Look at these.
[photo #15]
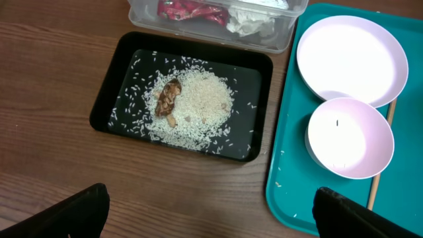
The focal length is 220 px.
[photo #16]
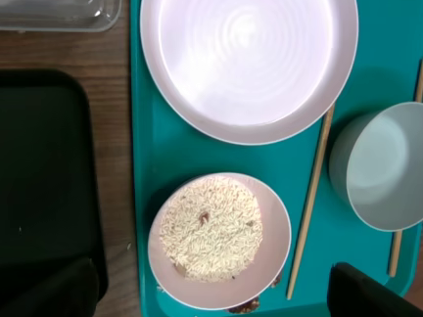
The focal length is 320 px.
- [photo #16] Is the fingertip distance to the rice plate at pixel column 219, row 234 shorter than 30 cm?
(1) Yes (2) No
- 1
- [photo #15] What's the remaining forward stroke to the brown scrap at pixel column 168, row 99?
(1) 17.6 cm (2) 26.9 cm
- 2
